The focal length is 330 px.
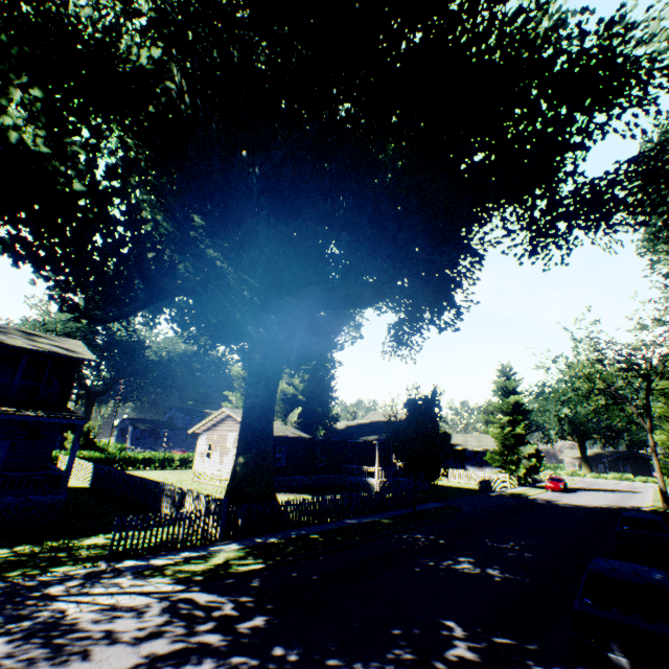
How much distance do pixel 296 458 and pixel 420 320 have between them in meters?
16.5

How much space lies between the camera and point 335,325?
74.3ft

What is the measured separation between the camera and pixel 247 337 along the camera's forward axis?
1302 centimetres

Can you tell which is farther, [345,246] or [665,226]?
[665,226]

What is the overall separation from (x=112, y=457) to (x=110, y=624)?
36.9m

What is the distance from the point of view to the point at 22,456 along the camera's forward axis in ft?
58.9

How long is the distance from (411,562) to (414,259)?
41.3ft

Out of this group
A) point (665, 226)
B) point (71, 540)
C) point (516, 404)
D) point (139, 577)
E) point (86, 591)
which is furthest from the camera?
point (516, 404)

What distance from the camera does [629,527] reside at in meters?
14.1

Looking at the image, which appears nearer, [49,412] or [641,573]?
[641,573]

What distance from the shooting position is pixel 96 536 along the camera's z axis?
13133 mm

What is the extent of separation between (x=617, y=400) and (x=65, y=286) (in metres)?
43.9

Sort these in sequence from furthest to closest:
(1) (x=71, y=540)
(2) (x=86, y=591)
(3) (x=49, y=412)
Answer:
(3) (x=49, y=412), (1) (x=71, y=540), (2) (x=86, y=591)

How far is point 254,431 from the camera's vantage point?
1653 cm

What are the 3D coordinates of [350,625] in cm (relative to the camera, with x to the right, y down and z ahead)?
(37, 668, 767)

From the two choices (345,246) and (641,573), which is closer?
(641,573)

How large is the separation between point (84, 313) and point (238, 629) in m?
11.2

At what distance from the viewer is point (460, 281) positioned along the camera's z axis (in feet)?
78.5

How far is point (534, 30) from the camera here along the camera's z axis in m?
16.1

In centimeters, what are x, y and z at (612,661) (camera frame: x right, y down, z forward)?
(495, 582, 596)

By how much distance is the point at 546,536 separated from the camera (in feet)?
55.9

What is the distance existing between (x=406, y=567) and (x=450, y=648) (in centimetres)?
489

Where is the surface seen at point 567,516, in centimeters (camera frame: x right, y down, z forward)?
(1593, 1249, 2291)
